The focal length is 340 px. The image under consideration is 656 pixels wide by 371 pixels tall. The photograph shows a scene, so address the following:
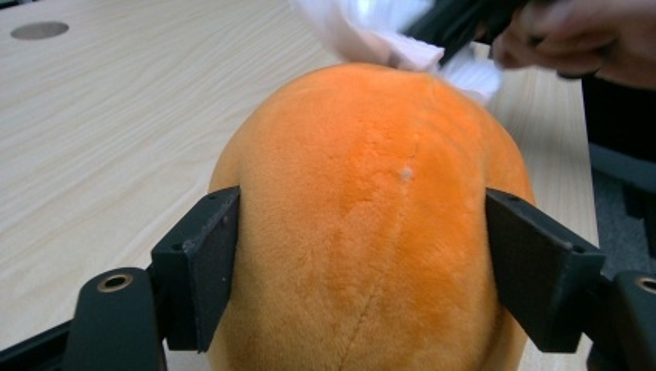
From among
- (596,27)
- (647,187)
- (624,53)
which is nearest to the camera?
(596,27)

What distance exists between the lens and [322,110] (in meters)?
0.085

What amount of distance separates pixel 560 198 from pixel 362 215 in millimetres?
203

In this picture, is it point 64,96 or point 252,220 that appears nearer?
point 252,220

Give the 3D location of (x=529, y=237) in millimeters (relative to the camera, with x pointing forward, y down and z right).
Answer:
(72, 11, 43)

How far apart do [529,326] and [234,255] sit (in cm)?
6.9

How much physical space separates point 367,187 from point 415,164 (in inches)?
0.51

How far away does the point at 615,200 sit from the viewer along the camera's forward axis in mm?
1190

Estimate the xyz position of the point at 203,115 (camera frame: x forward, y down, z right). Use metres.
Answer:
(0.257, -0.054, -0.095)

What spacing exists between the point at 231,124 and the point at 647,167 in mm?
1475

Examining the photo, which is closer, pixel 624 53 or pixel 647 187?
pixel 624 53

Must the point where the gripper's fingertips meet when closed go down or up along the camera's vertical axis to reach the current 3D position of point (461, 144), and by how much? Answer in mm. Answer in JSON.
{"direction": "up", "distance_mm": 18}

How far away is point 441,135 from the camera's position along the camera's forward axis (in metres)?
0.084

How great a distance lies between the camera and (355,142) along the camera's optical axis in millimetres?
79

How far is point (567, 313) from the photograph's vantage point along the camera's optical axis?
65 millimetres

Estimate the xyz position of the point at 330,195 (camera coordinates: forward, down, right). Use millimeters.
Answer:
(78, 2, 1)

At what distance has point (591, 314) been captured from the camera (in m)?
0.063

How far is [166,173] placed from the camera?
211 millimetres

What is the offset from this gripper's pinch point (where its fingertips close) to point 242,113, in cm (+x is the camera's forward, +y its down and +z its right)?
(14.8, -6.4, -7.6)

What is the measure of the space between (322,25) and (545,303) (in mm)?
115

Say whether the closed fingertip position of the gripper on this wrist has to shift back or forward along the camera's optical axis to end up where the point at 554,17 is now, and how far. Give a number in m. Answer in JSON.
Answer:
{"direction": "forward", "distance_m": 0.037}

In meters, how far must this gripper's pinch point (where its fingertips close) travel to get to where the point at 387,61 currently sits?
0.057

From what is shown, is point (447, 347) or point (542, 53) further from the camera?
point (542, 53)

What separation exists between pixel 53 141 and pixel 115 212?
0.089 meters

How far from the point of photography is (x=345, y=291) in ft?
0.235

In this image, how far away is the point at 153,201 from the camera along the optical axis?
0.639 ft

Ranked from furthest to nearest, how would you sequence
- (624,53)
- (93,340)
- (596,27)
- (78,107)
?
1. (78,107)
2. (624,53)
3. (596,27)
4. (93,340)
